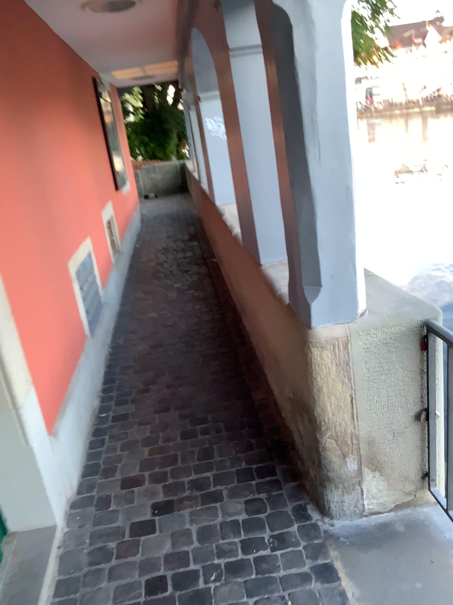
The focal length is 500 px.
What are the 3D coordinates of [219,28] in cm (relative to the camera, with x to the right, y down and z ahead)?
(-3, -113, 213)

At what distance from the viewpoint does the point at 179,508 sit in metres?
1.96

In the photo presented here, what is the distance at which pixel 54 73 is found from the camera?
138 inches

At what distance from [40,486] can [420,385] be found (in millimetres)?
1416

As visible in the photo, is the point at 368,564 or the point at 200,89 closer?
the point at 368,564

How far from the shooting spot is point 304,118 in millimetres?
1403

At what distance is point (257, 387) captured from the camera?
270 centimetres

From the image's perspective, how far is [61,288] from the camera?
2.67 meters

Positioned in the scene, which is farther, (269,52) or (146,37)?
(146,37)

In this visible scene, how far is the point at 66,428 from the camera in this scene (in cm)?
232

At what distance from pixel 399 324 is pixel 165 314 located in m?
2.60

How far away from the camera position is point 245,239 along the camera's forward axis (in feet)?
8.29

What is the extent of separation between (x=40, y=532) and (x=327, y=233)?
1514 millimetres

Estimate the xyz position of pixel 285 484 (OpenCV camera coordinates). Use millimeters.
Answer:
(243, 760, 2031)

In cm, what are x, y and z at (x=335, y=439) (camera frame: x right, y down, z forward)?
(38, 49, 172)

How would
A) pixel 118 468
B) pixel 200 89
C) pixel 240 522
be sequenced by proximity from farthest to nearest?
pixel 200 89 → pixel 118 468 → pixel 240 522

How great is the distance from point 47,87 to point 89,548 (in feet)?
8.97

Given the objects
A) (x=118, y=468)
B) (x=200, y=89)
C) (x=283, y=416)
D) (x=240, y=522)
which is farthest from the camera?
(x=200, y=89)

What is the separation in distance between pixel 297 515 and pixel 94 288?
99.2 inches

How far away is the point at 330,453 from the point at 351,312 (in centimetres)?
52

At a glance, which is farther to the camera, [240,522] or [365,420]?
[240,522]

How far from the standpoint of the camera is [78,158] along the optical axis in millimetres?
3979

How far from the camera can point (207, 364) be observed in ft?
10.2
